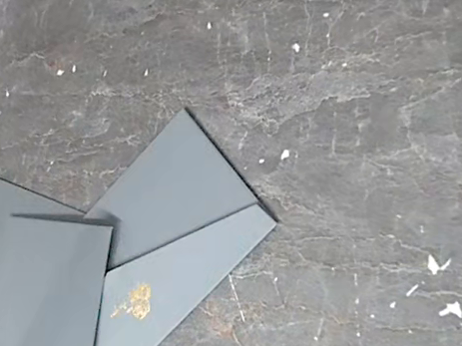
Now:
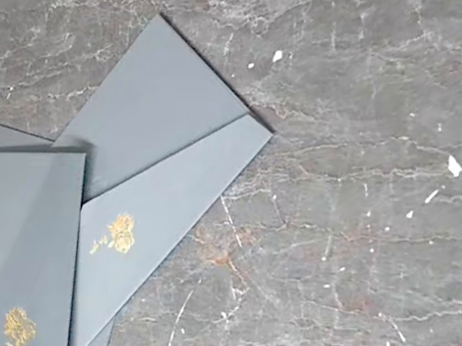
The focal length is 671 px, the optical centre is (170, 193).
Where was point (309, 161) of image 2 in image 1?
[308, 249]
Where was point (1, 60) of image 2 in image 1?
[44, 137]
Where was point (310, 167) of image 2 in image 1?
[308, 255]
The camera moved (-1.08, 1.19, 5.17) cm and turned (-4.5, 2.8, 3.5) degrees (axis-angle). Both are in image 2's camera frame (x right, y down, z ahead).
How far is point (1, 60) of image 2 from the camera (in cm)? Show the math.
Same point in image 1: (44, 137)
Lens distortion: small, but non-square pixels can throw off triangulation
Depth by eye ≈ 48.2 cm
